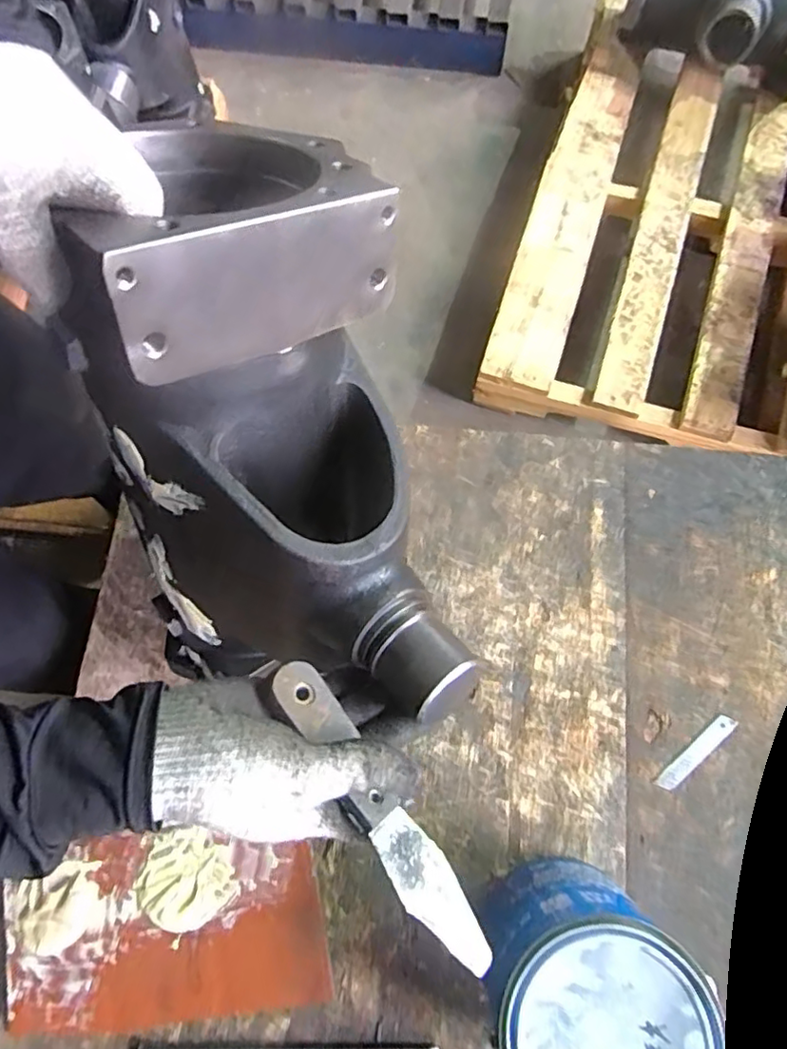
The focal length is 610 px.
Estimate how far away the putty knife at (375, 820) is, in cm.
32.0
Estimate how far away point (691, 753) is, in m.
0.614
